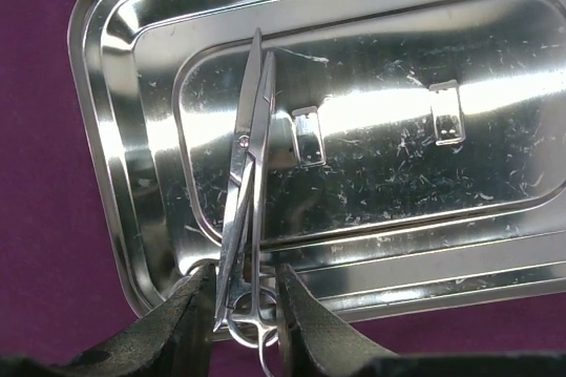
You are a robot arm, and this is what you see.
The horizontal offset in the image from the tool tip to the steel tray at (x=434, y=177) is 8.0 centimetres right.
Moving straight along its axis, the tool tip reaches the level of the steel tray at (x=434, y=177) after 4.5 centimetres.
